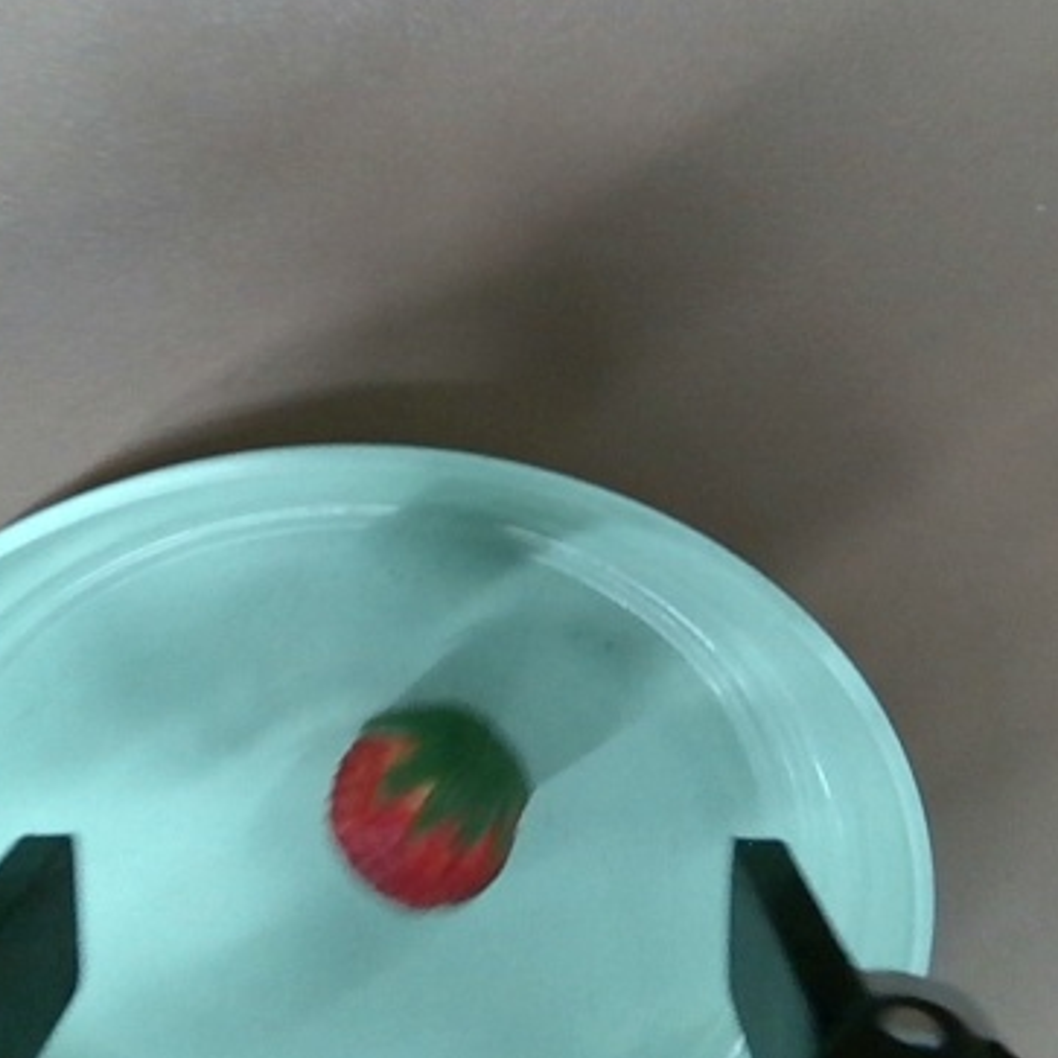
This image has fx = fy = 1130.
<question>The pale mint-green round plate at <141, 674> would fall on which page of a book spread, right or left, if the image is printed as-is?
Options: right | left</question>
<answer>left</answer>
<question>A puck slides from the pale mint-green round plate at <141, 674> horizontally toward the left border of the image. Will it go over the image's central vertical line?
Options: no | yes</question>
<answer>no</answer>
